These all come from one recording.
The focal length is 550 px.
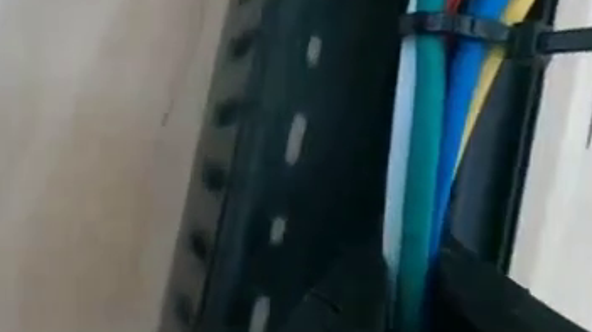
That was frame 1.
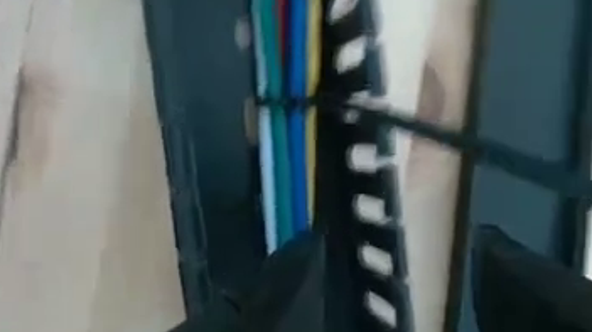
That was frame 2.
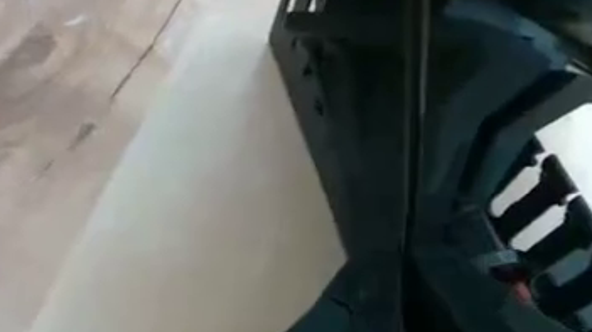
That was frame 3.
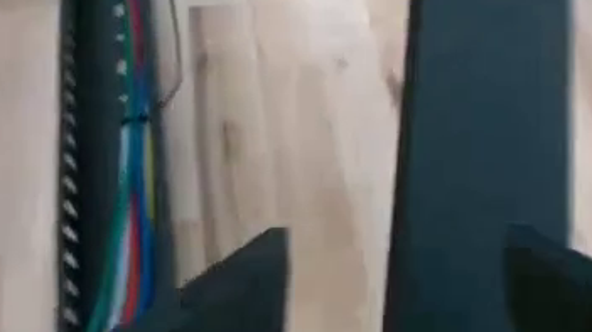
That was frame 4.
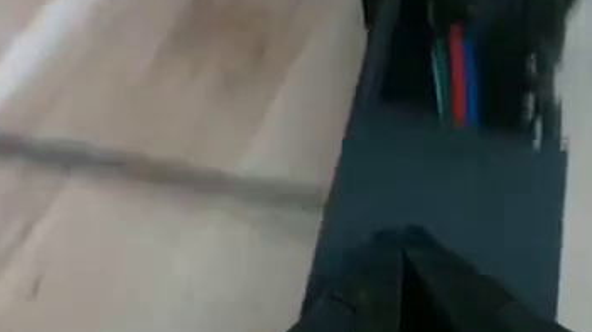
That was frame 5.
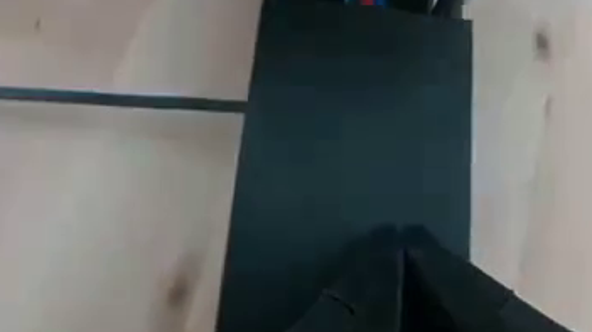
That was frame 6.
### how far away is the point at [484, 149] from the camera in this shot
6.4 inches or so.

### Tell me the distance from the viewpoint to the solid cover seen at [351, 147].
Its depth is about 4.3 inches.

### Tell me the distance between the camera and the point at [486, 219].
I'd say 6.2 inches.

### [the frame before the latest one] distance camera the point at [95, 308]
I'd estimate 5.7 inches.

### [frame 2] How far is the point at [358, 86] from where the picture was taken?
6.4 inches, roughly.

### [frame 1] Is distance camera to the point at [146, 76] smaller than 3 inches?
no

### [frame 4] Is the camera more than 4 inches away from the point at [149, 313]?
no

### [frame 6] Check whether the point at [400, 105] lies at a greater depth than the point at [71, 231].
no

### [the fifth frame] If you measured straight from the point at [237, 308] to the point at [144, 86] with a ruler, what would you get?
About 2.8 inches, straight-line.

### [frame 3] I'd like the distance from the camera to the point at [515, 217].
6.3 inches, roughly.

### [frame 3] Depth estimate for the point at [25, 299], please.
Depth: 5.3 inches.

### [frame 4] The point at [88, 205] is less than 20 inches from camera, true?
yes

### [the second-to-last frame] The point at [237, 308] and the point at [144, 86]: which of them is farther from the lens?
The farther one is the point at [144, 86].

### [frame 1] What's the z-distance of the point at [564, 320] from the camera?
Close to 2.5 inches.

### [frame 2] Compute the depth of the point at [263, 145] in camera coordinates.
6.4 inches or so.

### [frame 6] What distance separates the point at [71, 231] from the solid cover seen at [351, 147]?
It comes to 3.3 inches.

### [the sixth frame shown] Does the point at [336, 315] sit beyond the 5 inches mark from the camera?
no

